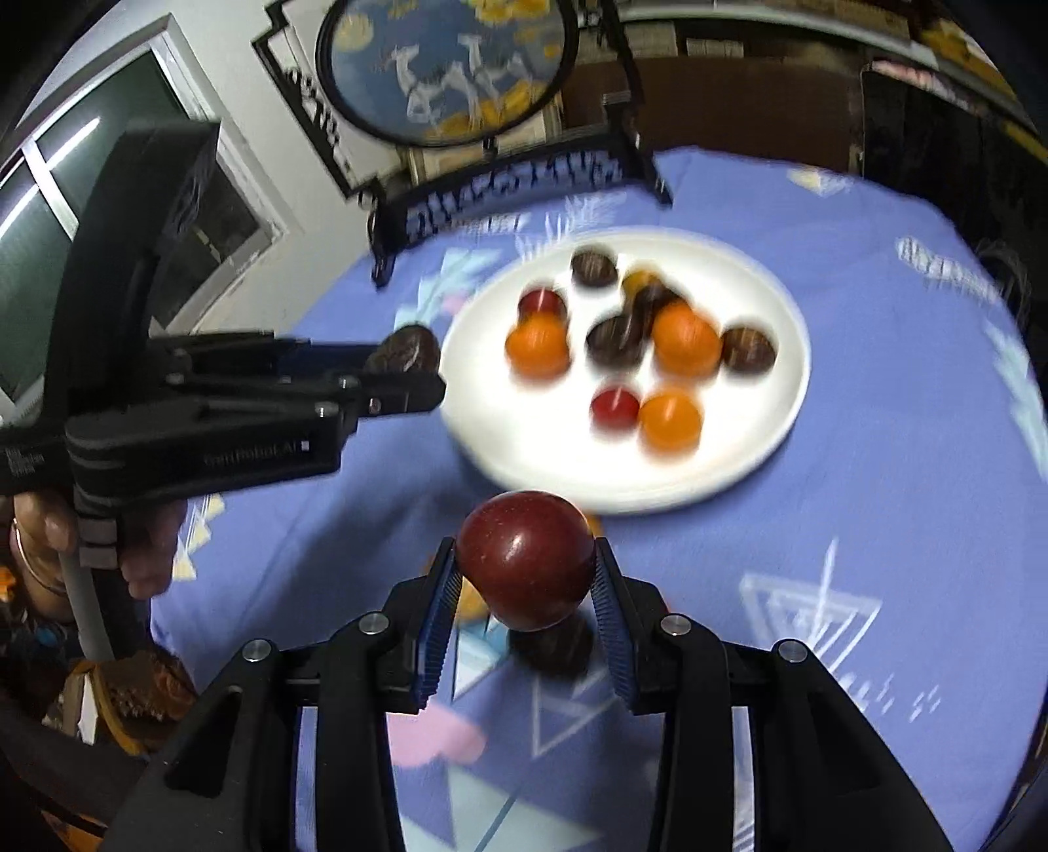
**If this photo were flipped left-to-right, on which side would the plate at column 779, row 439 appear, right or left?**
left

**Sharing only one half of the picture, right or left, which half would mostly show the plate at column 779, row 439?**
right

